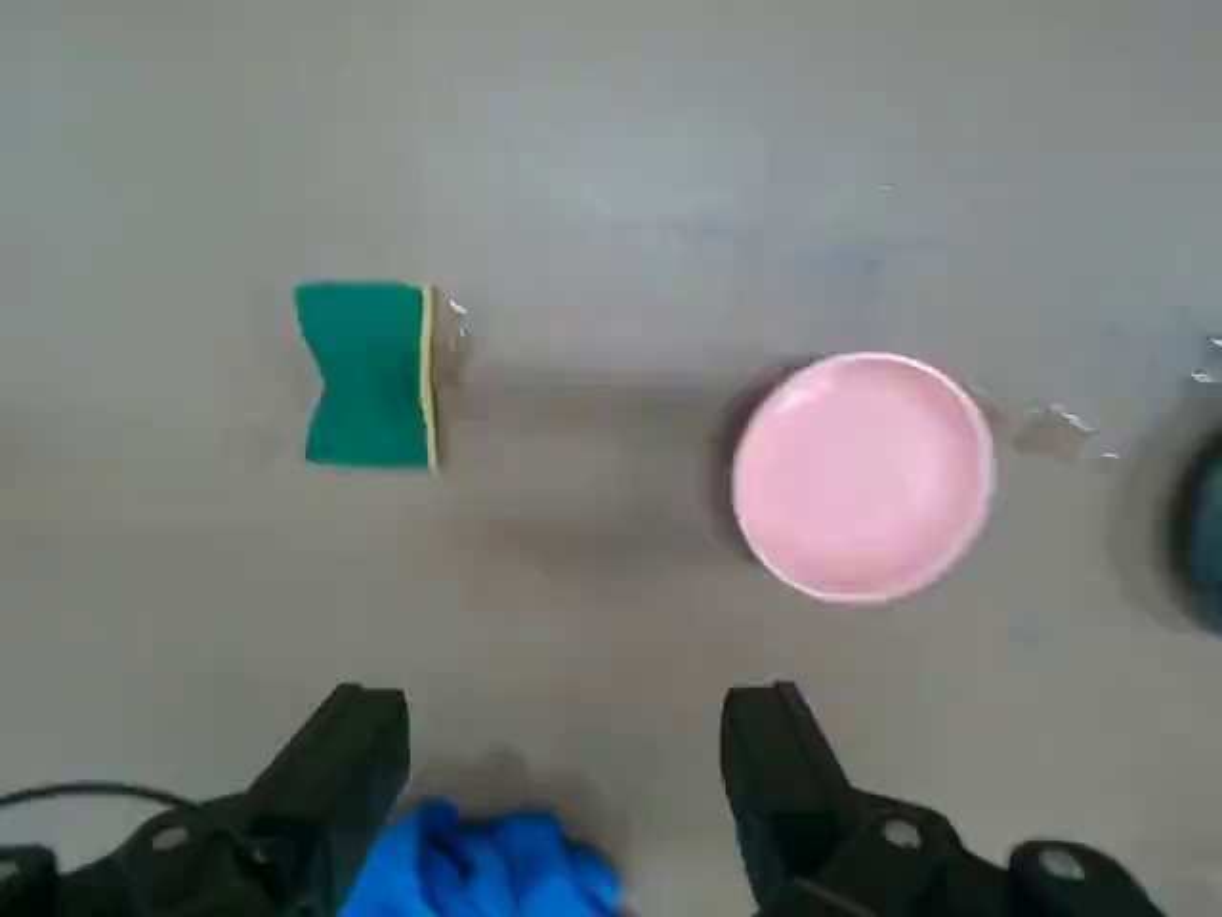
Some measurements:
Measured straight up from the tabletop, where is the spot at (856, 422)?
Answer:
1.5 cm.
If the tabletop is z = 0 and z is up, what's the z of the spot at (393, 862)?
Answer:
3.0 cm.
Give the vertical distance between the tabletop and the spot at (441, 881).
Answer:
3.1 cm.
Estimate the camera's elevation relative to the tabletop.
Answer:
42.5 cm.
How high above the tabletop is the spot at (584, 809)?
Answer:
0.0 cm.
